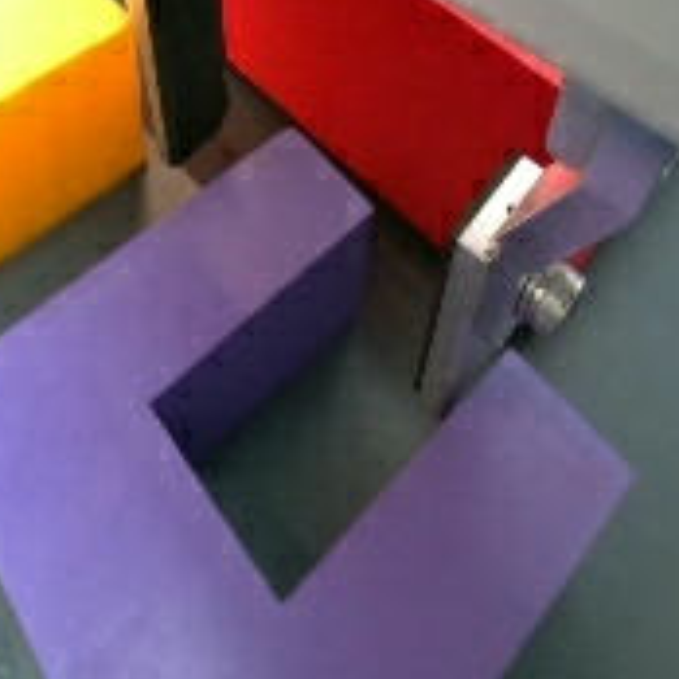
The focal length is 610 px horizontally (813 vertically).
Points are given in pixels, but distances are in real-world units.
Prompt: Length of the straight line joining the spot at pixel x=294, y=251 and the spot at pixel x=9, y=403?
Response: 6.6 centimetres

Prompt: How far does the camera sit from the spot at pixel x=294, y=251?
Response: 14.1 centimetres

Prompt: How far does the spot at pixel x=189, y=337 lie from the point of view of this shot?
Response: 12.6 centimetres

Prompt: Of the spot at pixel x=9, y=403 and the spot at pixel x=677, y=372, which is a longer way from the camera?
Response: The spot at pixel x=677, y=372

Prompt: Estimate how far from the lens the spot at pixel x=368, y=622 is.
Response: 10.4 centimetres

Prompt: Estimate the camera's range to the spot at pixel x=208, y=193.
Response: 14.6 centimetres

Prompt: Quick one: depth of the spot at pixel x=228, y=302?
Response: 13.1 centimetres

